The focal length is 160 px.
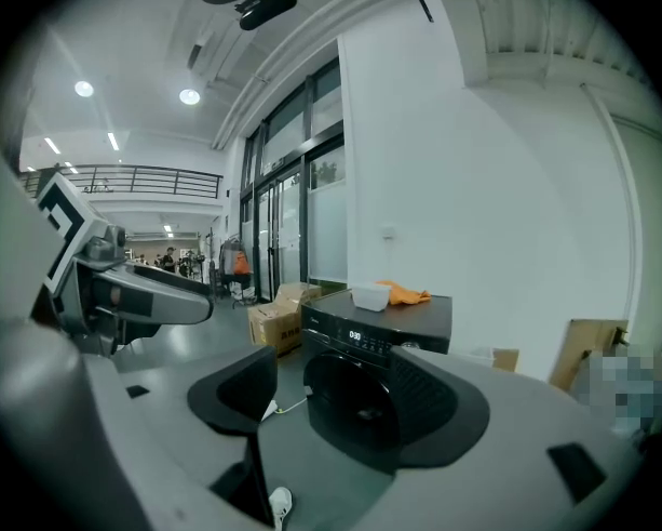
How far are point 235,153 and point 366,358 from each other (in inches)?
213.85

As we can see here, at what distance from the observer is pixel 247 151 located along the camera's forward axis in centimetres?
385.1

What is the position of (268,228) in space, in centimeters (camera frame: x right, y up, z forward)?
(-116.7, 68.6, 290.2)

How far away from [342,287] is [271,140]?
145.47 inches

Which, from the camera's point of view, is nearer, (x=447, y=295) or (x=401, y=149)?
(x=447, y=295)

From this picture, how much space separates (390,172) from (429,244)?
64.6cm

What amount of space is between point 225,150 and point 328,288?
5554mm

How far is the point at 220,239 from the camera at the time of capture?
14.175 ft

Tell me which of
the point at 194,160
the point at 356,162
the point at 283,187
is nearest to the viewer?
the point at 356,162

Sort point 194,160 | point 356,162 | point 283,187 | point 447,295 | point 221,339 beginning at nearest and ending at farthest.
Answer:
point 447,295
point 356,162
point 221,339
point 283,187
point 194,160

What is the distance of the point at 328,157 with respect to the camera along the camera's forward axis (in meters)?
2.037

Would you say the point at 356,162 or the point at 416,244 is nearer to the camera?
the point at 416,244

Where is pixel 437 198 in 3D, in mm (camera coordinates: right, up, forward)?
(731, 461, 959)

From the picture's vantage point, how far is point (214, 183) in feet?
13.357

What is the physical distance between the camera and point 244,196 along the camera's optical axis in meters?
3.708

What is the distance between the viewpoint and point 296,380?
3.934 ft

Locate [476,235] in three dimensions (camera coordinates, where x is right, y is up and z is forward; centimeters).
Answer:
(91.6, 19.3, 81.9)

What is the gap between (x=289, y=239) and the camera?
8.423ft

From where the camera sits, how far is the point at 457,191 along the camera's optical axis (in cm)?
86.7

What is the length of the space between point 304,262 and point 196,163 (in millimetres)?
4739

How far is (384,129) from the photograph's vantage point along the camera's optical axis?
1.126 m

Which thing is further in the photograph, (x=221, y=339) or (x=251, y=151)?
(x=251, y=151)

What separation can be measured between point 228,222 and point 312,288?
356.7cm
